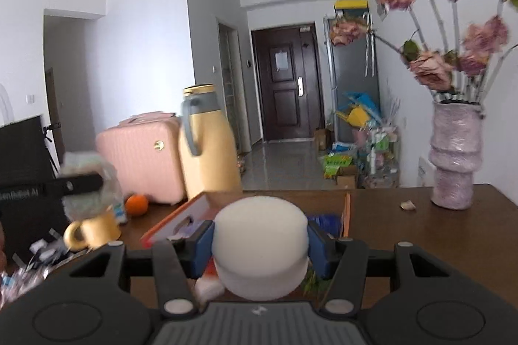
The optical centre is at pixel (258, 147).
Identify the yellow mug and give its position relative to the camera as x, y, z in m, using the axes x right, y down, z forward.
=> (-0.371, 0.153, 0.512)
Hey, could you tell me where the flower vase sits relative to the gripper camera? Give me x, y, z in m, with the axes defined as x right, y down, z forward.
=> (0.410, -0.005, 0.477)
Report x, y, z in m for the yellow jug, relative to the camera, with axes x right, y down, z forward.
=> (-0.115, -0.030, 0.607)
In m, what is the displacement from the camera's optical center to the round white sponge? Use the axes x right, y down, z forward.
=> (0.000, 0.041, 0.122)
